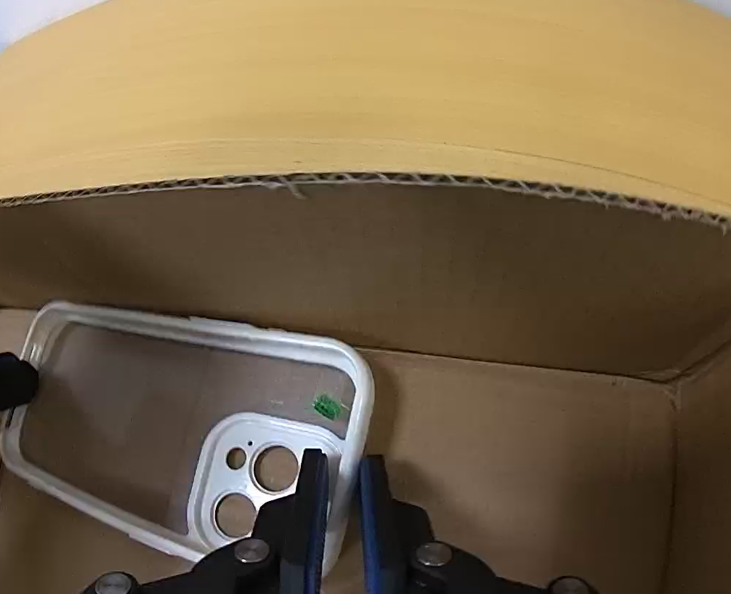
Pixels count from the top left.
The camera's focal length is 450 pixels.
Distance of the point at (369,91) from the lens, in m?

Around 0.24 m.

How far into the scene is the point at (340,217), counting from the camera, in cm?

Its depth is about 9 cm.

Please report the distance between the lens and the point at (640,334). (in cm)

Approximately 10 cm.

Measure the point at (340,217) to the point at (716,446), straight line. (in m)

I get 0.12 m.

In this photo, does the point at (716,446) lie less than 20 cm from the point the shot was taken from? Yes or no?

yes

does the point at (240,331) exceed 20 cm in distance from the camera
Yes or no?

no

